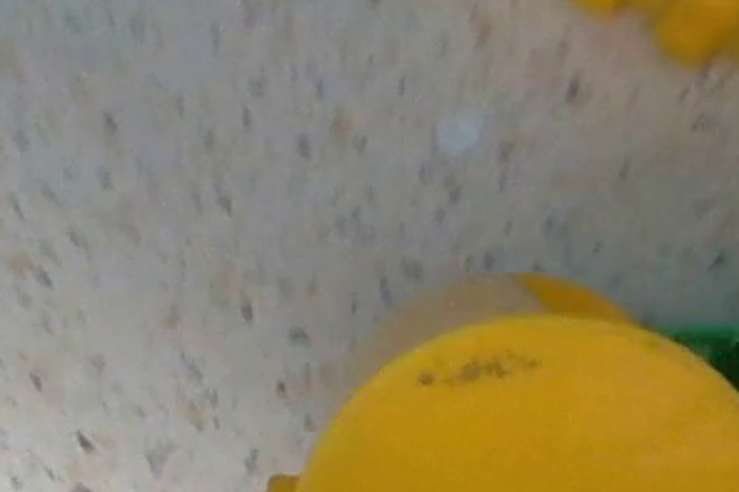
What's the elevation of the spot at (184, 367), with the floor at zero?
Around 0 mm.

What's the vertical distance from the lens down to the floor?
Around 157 mm.

